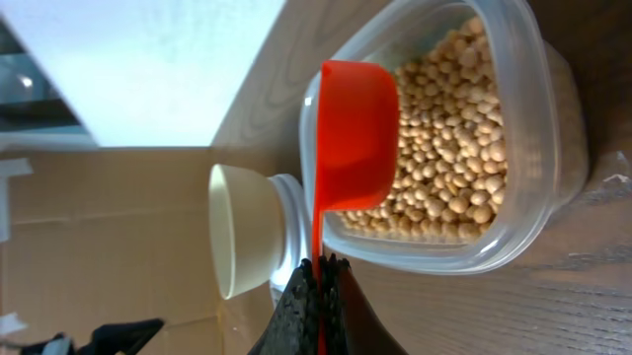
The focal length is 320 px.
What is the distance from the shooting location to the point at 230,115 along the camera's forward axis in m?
0.796

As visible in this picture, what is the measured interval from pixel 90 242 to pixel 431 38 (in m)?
1.166

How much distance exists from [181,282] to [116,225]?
0.926ft

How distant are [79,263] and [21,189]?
27.8 centimetres

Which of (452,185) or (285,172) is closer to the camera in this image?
(452,185)

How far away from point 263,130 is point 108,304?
846 millimetres

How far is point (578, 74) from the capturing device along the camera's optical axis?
0.141m

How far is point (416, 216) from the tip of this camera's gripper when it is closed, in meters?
0.083

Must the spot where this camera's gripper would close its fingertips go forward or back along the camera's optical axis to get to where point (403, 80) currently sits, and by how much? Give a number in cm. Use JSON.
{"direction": "forward", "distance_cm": 7.2}

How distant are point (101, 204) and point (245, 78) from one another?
0.713 meters

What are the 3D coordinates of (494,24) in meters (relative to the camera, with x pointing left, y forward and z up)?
(-0.058, 0.101, 0.049)

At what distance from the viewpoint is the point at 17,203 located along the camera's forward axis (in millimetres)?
942

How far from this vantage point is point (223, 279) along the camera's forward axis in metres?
0.436

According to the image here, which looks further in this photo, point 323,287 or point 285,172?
point 285,172

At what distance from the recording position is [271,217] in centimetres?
36.1

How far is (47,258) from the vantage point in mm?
949

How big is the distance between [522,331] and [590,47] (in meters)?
0.142

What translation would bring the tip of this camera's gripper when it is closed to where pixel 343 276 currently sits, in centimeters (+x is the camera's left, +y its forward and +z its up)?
(-0.8, -1.7, 1.0)

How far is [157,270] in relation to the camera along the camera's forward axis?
1.057 meters

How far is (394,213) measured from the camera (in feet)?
0.576

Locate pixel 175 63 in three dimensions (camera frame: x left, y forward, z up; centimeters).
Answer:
(25.0, 57.9, 20.4)

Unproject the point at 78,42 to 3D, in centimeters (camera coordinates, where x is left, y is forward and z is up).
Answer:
(36.2, 49.0, 20.6)

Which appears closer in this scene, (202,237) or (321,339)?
(321,339)

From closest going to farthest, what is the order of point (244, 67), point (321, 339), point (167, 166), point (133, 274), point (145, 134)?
point (321, 339) < point (244, 67) < point (145, 134) < point (133, 274) < point (167, 166)

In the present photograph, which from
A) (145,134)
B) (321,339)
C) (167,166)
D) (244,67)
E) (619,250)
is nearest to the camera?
(321,339)

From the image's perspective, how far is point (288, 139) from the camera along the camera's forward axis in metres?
0.453

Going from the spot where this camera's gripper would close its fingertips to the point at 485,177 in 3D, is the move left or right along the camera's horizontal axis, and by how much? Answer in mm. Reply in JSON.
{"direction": "right", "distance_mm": 68}
